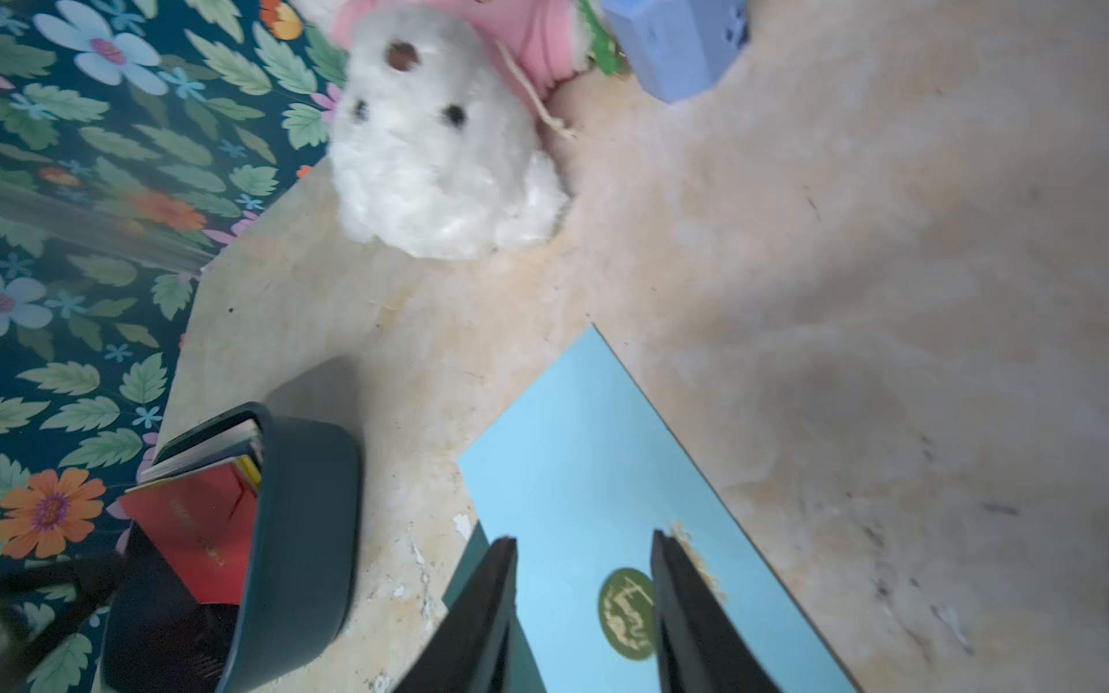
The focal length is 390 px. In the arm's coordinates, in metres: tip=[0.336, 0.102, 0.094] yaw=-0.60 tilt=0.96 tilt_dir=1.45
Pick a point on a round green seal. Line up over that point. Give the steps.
Round green seal: pixel (625, 604)
Going straight down, the gripper lands at: (681, 534)
Error right in the image: about -0.026 m
Error up in the image: about -0.027 m
Image right, in the arm's axes = (cos(yaw), sin(yaw)) = (cos(-0.60), sin(-0.60)) = (0.825, -0.565)
Image up, in the arm's axes = (-sin(yaw), cos(yaw)) = (0.565, 0.825)
Move = error right * image right + error up * image up = -0.026 * (0.825, -0.565) + (-0.027) * (0.565, 0.825) = (-0.037, -0.008) m
New position = tip + move = (0.336, 0.102) + (-0.037, -0.008) = (0.299, 0.094) m
Length of the move = sqrt((-0.037)^2 + (-0.008)^2) = 0.038 m
Lined up to begin with (within 0.02 m)? 0.038 >= 0.02, so no
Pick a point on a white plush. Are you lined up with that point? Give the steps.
White plush: pixel (452, 191)
Going straight down, the gripper lands at: (681, 534)
Error right in the image: about -0.087 m
Error up in the image: about 0.152 m
Image right, in the arm's axes = (cos(yaw), sin(yaw)) = (cos(-0.60), sin(-0.60)) = (0.825, -0.565)
Image up, in the arm's axes = (-sin(yaw), cos(yaw)) = (0.565, 0.825)
Move = error right * image right + error up * image up = -0.087 * (0.825, -0.565) + 0.152 * (0.565, 0.825) = (0.014, 0.175) m
New position = tip + move = (0.336, 0.102) + (0.014, 0.175) = (0.350, 0.277) m
Length of the move = sqrt(0.014^2 + 0.175^2) = 0.176 m
Lined up (within 0.02 m)? 0.176 >= 0.02, so no
